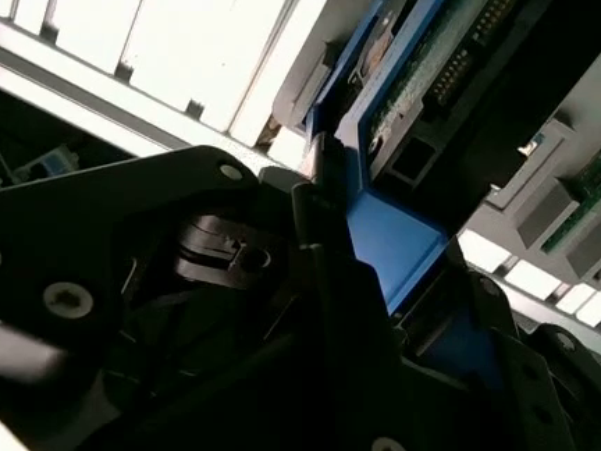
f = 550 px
Does the disk at pixel 463,54 sit beyond the 4.8 cm mark from the camera? Yes or no?

yes

How far does the spot at 265,248 lie from the point of view of this shot?

11.0 cm

Tell me the distance between the disk at pixel 463,54 and the spot at 74,430.

10.1 cm

what's the real distance the spot at 265,248 to the spot at 262,181

1.8 cm

camera to the spot at 550,407 distance pls

8.8 cm

Does the spot at 67,409 sit beyond the 11 cm mark from the camera? Yes or no?

no

Estimate the camera's range to the spot at 74,430.

6.6 cm

